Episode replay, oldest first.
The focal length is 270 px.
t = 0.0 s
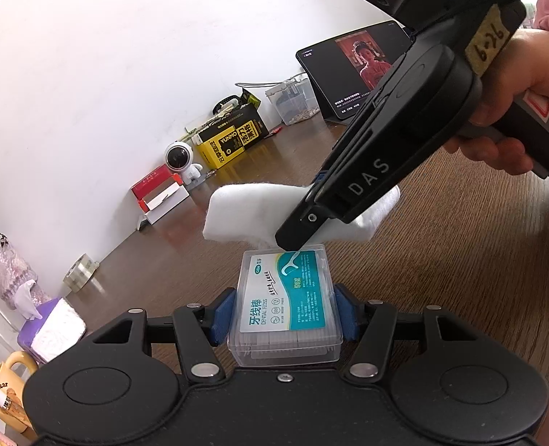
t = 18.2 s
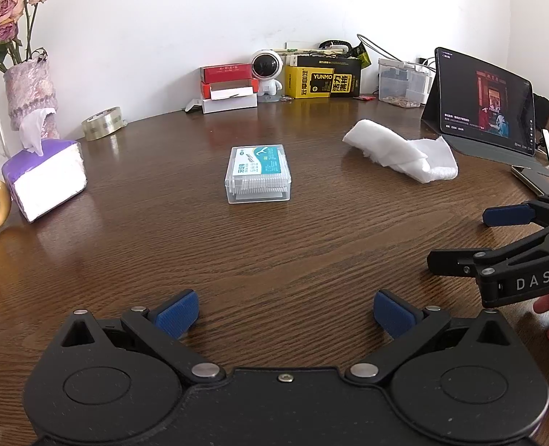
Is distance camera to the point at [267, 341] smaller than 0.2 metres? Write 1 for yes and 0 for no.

1

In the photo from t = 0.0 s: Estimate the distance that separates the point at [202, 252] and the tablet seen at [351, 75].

0.505 metres

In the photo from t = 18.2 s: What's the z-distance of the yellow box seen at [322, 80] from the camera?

0.569 metres

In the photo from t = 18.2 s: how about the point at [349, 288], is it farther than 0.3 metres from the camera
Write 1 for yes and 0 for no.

0

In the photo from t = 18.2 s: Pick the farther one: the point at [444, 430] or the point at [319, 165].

The point at [319, 165]

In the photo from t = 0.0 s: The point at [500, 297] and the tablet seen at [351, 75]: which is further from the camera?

The tablet seen at [351, 75]

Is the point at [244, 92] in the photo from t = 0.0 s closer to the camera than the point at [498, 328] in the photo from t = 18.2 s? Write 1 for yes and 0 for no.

0

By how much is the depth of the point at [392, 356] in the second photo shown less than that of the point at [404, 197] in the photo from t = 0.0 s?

0.165 metres

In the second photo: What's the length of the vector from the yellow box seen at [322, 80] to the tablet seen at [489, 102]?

0.372 metres

